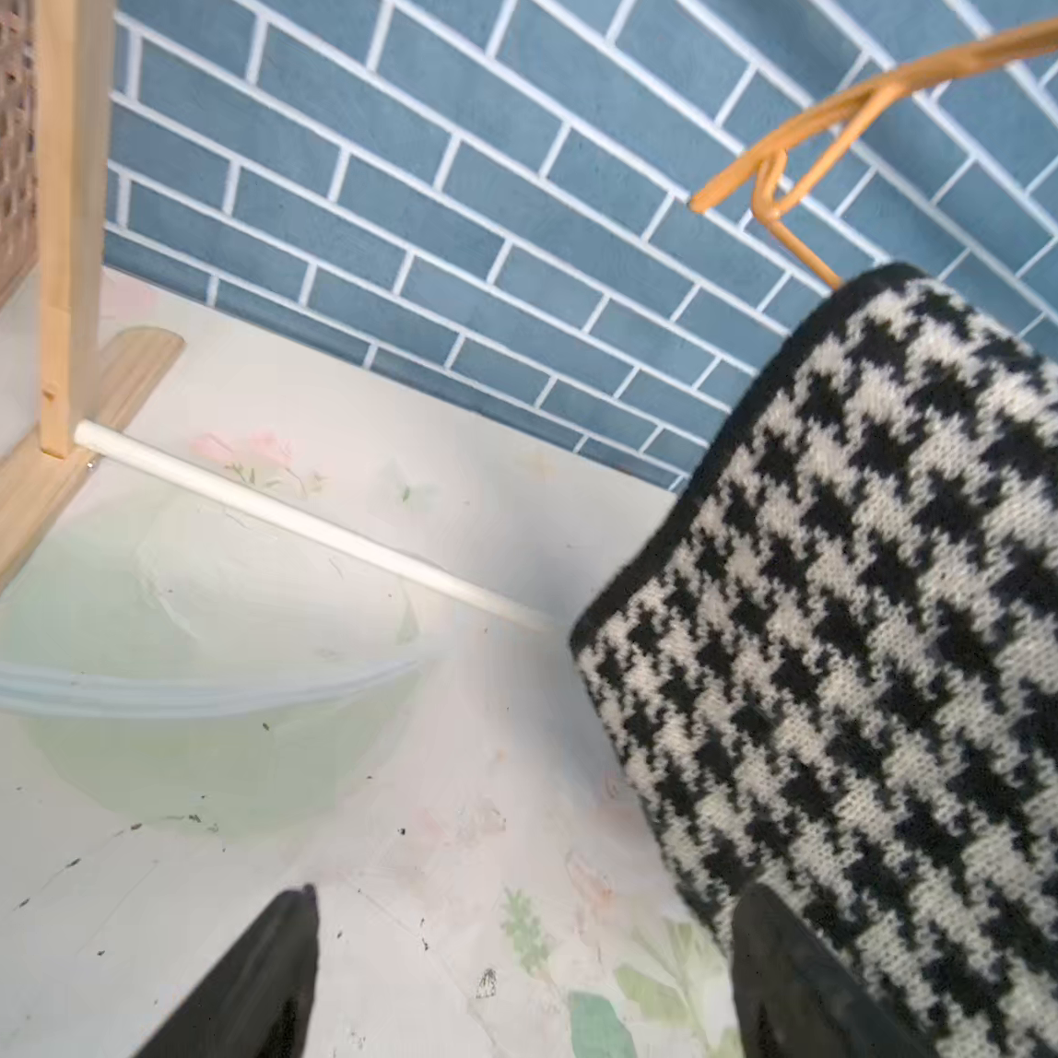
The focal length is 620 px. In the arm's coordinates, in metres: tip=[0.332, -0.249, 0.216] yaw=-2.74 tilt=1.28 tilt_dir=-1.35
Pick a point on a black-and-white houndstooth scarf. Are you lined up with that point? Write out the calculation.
Black-and-white houndstooth scarf: at (994, 691)
Going straight down, the gripper lands: below the image
Gap right in the image: about 0.138 m
Gap up in the image: about 0.062 m
Image right, in the arm's axes = (cos(yaw), sin(yaw)) = (cos(-2.74), sin(-2.74)) = (-0.920, -0.391)
Image up, in the arm's axes = (-sin(yaw), cos(yaw)) = (0.391, -0.920)
Move = gap right * image right + gap up * image up = 0.138 * (-0.920, -0.391) + 0.062 * (0.391, -0.920) = (-0.103, -0.111) m
Goal = tip + move = (0.332, -0.249) + (-0.103, -0.111) = (0.229, -0.360) m
Distance to move = sqrt((-0.103)^2 + (-0.111)^2) = 0.151 m
Lined up (within 0.02 m)? 0.151 >= 0.02, so no
